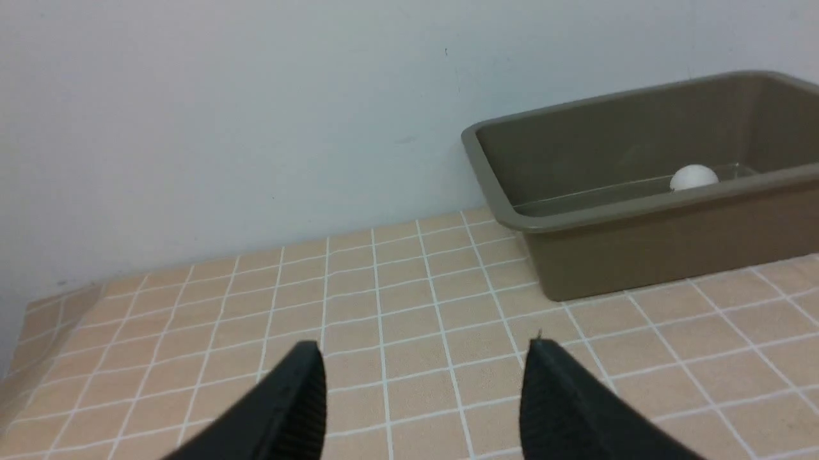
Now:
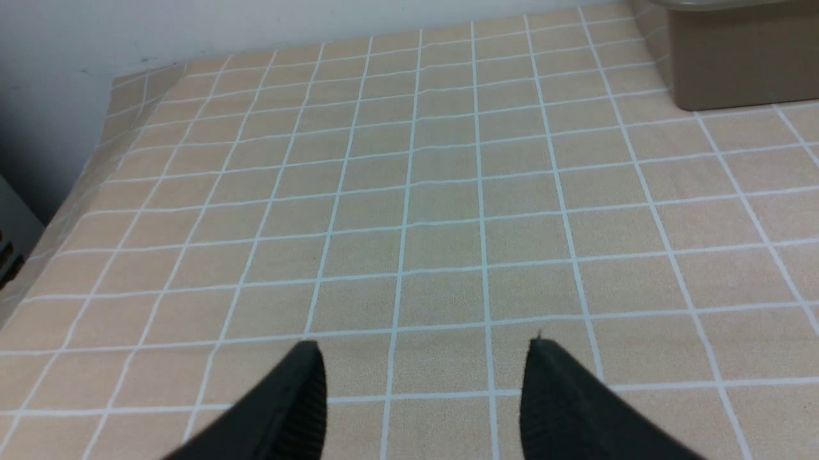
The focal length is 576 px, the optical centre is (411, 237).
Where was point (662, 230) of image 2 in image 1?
hidden
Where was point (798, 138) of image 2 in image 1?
[647, 320]
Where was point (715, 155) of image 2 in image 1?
[583, 341]
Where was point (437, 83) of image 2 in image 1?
[343, 288]
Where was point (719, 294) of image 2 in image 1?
out of view
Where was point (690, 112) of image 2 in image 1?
[558, 303]
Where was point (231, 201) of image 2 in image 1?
[145, 430]
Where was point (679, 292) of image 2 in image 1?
out of view
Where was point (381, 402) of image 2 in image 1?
out of view
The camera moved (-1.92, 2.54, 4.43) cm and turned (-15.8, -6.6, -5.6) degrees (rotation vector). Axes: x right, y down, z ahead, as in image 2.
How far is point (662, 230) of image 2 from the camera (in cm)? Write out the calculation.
Same point in image 1: hidden, so can't triangulate
Depth ≈ 30.2 cm
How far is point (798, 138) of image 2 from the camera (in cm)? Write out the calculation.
Same point in image 1: (647, 320)
Lens distortion: small
Corrected for the turn = (647, 320) rotated by (15.8, 6.6, 5.6) degrees = (725, 188)
Parallax in x = 725 - 798 = -73 px
Pixels from centre = 725 - 411 = 314 px
Depth = (focal length * move right - pixels from centre * move ahead) / parallax = (576 * (-1.92) - 314 * 4.43) / (-73) = (-1105.92 - 1391.02) / (-73) = -2496.94 / (-73) = 34.2 cm
